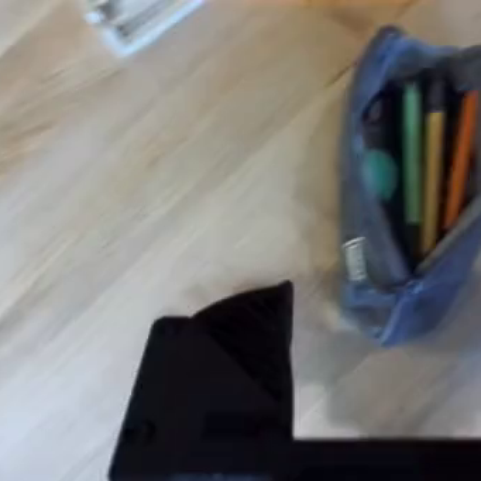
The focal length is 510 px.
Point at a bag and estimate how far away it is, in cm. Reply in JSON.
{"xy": [395, 295], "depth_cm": 33.1}
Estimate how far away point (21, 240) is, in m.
0.44
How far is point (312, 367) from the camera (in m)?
0.41
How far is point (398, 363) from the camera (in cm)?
40.1
